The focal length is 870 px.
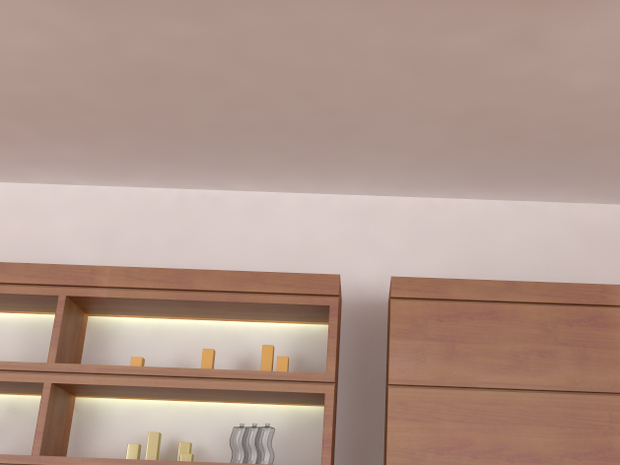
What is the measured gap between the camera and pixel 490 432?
3.18 metres

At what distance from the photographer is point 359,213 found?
3915 millimetres

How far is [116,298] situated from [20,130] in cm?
78

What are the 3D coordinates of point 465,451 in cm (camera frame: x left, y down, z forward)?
(-57, 80, 317)

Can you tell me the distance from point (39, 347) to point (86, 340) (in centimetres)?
19

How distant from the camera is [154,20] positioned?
108 inches

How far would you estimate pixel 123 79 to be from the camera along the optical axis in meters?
3.11

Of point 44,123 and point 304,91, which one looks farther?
point 44,123

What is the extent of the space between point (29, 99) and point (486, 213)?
6.44 feet

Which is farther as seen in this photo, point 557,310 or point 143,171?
point 143,171

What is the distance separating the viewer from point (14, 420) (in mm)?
3601

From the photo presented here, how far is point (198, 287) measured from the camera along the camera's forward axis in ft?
11.3

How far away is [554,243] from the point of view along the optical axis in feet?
12.5

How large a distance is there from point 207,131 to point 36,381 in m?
1.14

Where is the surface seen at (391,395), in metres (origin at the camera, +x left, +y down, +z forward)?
(-0.31, 0.61, 3.25)

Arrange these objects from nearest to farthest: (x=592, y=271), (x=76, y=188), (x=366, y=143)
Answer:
(x=366, y=143) → (x=592, y=271) → (x=76, y=188)

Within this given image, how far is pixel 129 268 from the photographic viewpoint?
3.49 meters

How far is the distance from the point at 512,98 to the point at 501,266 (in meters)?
0.98

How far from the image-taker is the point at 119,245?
12.9ft

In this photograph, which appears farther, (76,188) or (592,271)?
(76,188)

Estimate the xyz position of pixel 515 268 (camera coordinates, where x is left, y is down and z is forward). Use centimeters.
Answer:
(-90, 16, 379)

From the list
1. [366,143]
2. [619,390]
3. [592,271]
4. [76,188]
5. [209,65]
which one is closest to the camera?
[209,65]

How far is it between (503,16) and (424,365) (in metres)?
1.35
